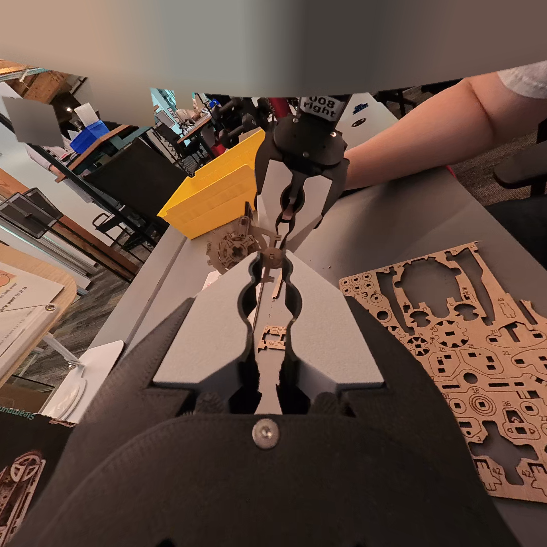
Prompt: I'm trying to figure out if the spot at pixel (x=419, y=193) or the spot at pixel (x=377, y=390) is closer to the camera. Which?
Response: The spot at pixel (x=377, y=390)

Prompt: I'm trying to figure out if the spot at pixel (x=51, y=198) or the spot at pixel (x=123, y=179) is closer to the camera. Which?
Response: The spot at pixel (x=123, y=179)

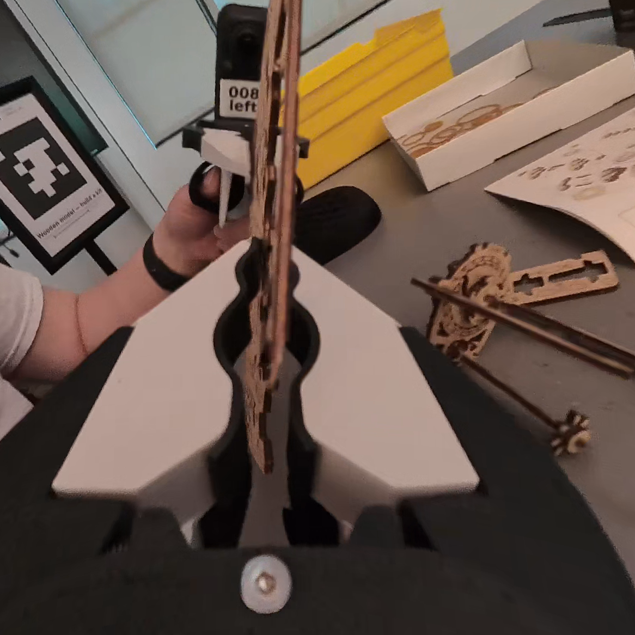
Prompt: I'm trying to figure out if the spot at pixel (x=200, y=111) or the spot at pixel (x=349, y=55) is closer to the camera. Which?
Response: The spot at pixel (x=349, y=55)

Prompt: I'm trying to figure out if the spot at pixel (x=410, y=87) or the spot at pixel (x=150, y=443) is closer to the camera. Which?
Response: The spot at pixel (x=150, y=443)

